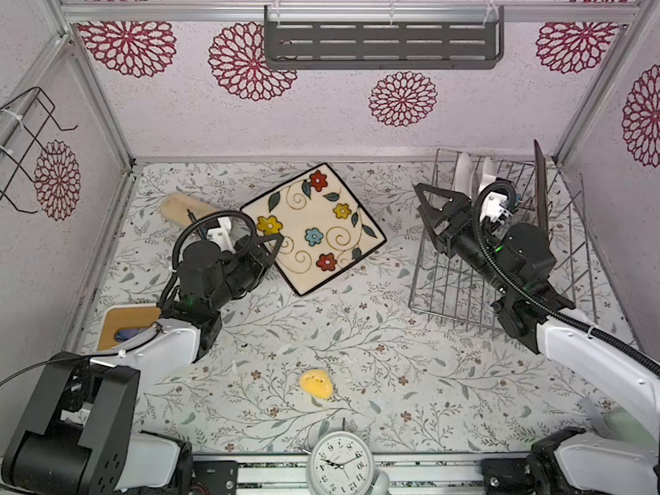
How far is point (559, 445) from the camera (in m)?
0.660
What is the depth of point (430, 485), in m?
0.769
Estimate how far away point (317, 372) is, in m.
0.862
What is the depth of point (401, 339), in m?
0.921
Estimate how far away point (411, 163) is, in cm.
123.2
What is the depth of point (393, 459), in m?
0.790
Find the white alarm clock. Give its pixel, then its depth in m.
(341, 471), 0.734 m
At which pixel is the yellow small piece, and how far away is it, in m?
(316, 381), 0.843 m
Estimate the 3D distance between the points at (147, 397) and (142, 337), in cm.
35.7
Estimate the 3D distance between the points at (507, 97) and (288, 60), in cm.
55.1
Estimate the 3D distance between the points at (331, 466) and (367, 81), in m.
0.808
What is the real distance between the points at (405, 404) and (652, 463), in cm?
41.6
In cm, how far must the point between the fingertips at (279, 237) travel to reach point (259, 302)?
19.1
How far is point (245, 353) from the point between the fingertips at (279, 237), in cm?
24.5
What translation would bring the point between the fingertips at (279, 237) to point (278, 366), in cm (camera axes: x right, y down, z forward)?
-0.5, 25.2, 2.4
